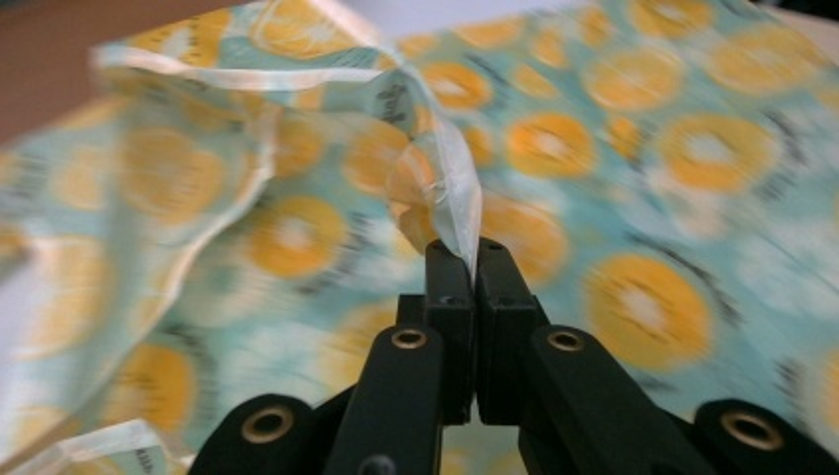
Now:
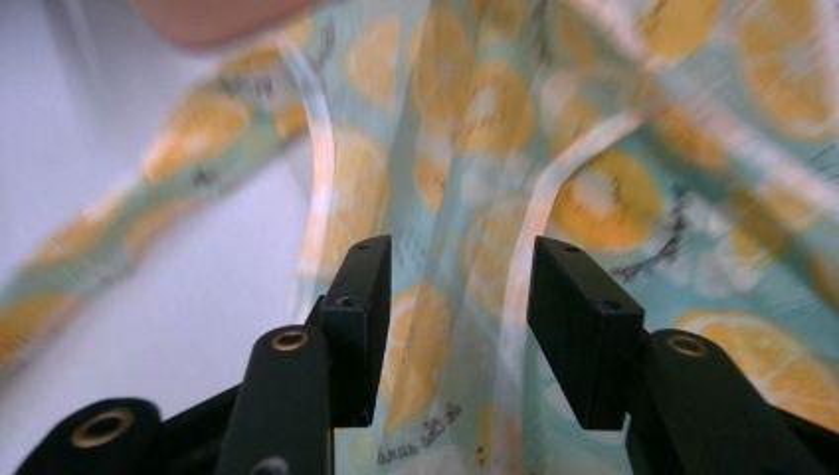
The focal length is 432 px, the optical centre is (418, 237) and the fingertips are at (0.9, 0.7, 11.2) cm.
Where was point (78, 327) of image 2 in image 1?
out of view
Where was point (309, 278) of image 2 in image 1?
[24, 358]
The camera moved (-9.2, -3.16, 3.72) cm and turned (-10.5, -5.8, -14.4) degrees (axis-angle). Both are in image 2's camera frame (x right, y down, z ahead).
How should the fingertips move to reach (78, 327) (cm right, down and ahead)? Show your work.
Same point in image 1: out of view, so can't triangulate
Depth by eye ≈ 15.4 cm
Right of the camera ≈ -12.3 cm
Down from the camera ≈ 3.3 cm
Offset = (right, down, depth) - fingertips = (-12.3, 3.3, 15.4) - (0.9, 0.7, 11.2) = (-13.2, 2.6, 4.2) cm
If I closed now, would that point be between the fingertips? no
